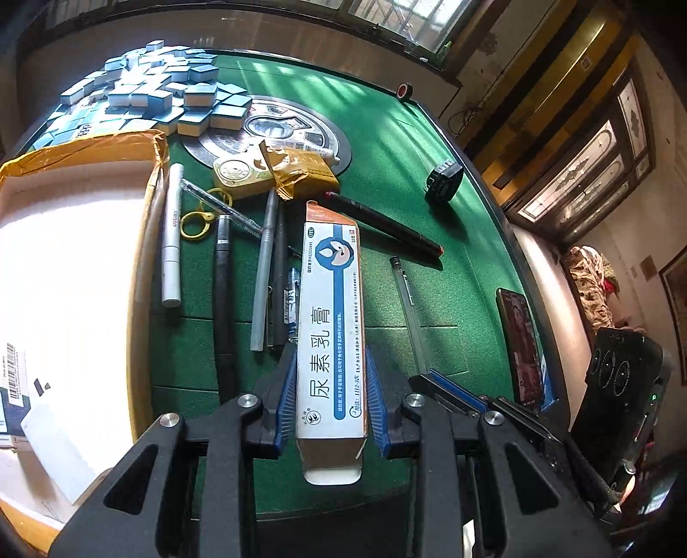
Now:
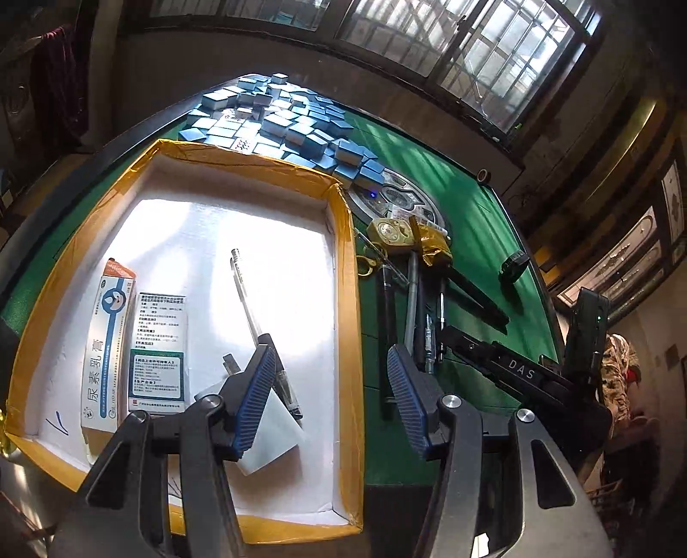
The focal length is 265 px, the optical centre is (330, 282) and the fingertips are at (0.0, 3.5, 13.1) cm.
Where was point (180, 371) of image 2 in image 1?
[3, 406]
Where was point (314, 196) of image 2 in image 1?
[143, 158]
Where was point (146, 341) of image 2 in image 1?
out of view
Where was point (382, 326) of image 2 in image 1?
[214, 300]
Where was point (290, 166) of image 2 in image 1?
[109, 135]
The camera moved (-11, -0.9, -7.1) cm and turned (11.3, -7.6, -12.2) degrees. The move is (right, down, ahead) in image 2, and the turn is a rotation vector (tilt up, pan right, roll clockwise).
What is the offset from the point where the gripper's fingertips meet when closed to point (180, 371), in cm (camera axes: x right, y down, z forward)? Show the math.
Same point in image 1: (3, 406)
Lens distortion: too large to triangulate
Depth ≈ 12.5 cm
Right of the camera ≈ -8.4 cm
Down from the camera ≈ 5.0 cm
From the fingertips = (right, down, depth) - fingertips = (-8.4, 5.0, 12.5) - (0.0, 3.5, 13.1) = (-8.4, 1.5, -0.6) cm
Between the fingers? no
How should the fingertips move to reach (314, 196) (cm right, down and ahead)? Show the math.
Same point in image 1: (143, 158)
Lens distortion: too large to triangulate
Depth ≈ 29.0 cm
Right of the camera ≈ -1.8 cm
Down from the camera ≈ -9.8 cm
From the fingertips = (right, down, depth) - fingertips = (-1.8, -9.8, 29.0) - (0.0, 3.5, 13.1) = (-1.8, -13.3, 15.9) cm
Between the fingers? no
